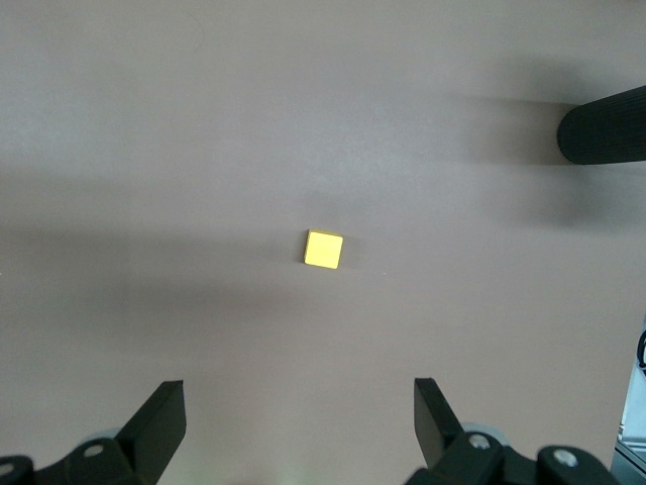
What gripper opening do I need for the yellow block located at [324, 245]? About 5.1cm.
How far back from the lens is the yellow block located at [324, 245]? 58.7cm, roughly.
